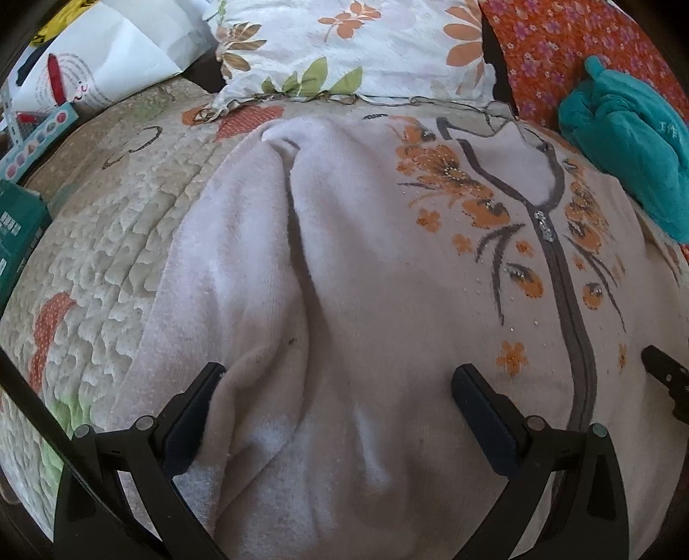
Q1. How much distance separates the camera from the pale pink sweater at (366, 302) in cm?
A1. Approx. 11.2 cm

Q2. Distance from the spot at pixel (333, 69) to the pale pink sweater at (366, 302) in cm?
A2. Approx. 31.6 cm

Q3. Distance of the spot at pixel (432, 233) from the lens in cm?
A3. Approx. 14.6 cm

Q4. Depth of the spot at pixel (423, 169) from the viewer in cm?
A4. Approx. 18.5 cm

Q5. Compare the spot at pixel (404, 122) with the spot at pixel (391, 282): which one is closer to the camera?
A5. The spot at pixel (391, 282)

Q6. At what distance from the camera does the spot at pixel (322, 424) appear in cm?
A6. Approx. 9.1 cm

